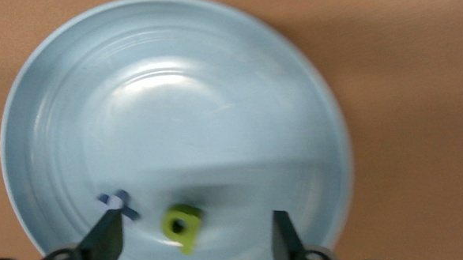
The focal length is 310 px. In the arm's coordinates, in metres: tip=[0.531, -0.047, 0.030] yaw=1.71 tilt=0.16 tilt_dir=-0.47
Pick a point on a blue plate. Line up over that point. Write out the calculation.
Blue plate: at (171, 100)
Spot straight below the gripper: (204, 201)
Error right in the image ≈ -0.018 m
Error up in the image ≈ 0.065 m
Image right, in the arm's axes = (cos(yaw), sin(yaw)) = (cos(1.71), sin(1.71)) = (-0.139, 0.990)
Image up, in the arm's axes = (-sin(yaw), cos(yaw)) = (-0.990, -0.139)
Move = error right × image right + error up × image up = -0.018 × (-0.139, 0.990) + 0.065 × (-0.990, -0.139) = (-0.062, -0.027) m
Goal = tip + move = (0.531, -0.047) + (-0.062, -0.027) = (0.469, -0.074) m
Length of the move = √((-0.062)² + (-0.027)²) = 0.068 m
Already lined up (within 0.02 m)? 0.068 ≥ 0.02, so no
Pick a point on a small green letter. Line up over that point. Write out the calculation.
Small green letter: at (182, 219)
Spot straight below the gripper: (204, 201)
Error right in the image ≈ -0.014 m
Error up in the image ≈ -0.010 m
Image right, in the arm's axes = (cos(yaw), sin(yaw)) = (cos(1.71), sin(1.71)) = (-0.139, 0.990)
Image up, in the arm's axes = (-sin(yaw), cos(yaw)) = (-0.990, -0.139)
Move = error right × image right + error up × image up = -0.014 × (-0.139, 0.990) + (-0.010) × (-0.990, -0.139) = (0.012, -0.012) m
Goal = tip + move = (0.531, -0.047) + (0.012, -0.012) = (0.543, -0.059) m
Length of the move = √(0.012² + (-0.012)²) = 0.017 m
Already lined up (within 0.02 m)? 0.017 < 0.02, so yes
